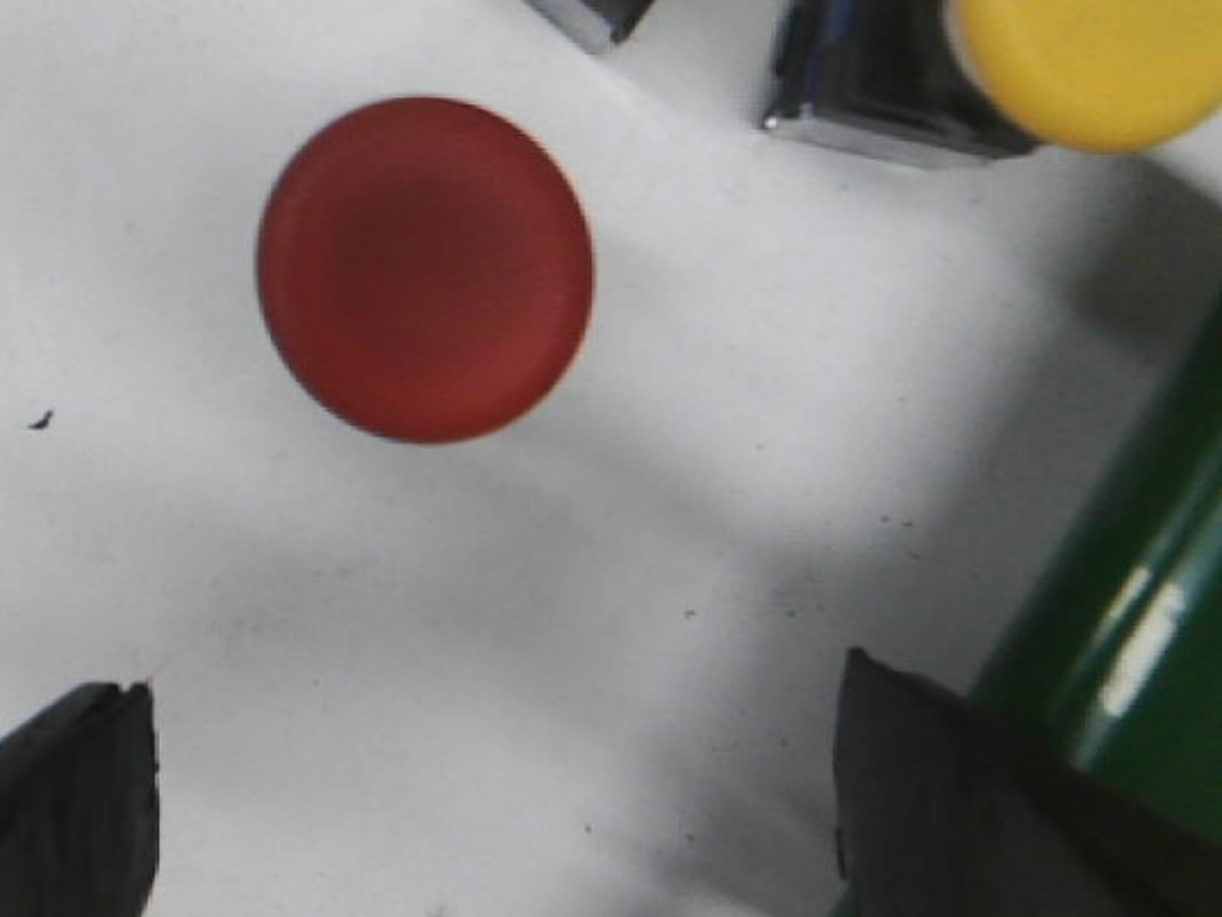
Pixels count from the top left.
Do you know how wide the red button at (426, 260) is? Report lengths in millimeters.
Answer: about 38 millimeters
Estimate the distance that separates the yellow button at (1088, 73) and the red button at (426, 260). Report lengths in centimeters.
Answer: about 8 centimeters
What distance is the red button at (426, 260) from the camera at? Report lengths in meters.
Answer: about 0.13 meters
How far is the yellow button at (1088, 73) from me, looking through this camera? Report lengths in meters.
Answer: about 0.13 meters
